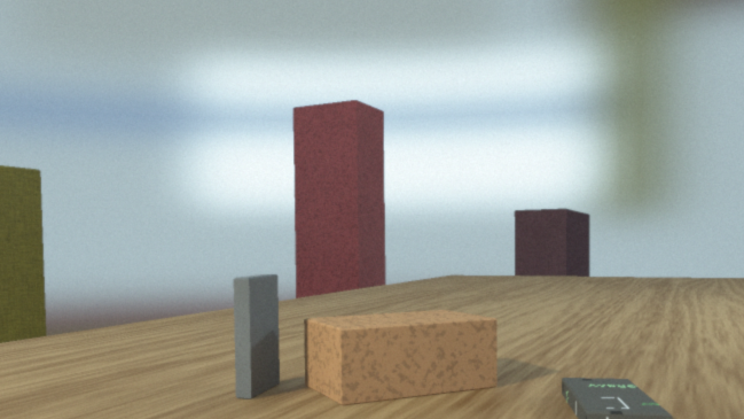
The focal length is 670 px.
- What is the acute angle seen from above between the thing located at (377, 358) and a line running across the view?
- ~26 degrees.
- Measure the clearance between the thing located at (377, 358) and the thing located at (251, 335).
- ~15mm.
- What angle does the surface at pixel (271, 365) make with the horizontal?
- ~90 degrees.
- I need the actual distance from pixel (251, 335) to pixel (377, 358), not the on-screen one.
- ~64mm.
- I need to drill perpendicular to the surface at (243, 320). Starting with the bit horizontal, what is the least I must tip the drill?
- ~0 degrees.
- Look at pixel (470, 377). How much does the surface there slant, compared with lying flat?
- ~90 degrees.
